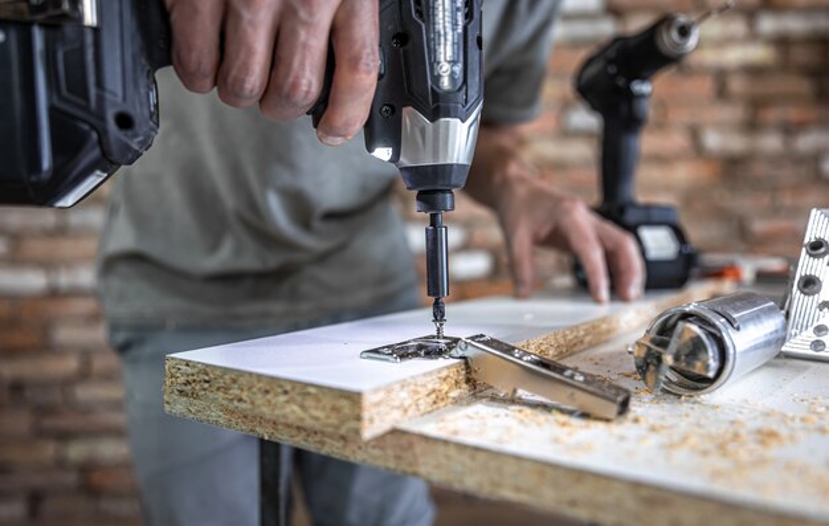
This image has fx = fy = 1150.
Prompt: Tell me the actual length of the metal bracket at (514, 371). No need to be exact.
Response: 13 centimeters

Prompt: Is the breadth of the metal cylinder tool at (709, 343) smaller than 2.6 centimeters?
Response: no

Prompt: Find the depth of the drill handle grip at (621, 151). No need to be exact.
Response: 83 centimeters

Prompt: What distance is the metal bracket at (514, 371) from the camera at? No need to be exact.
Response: 54 centimeters

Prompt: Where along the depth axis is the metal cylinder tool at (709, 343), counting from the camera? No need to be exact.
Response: 54 centimeters

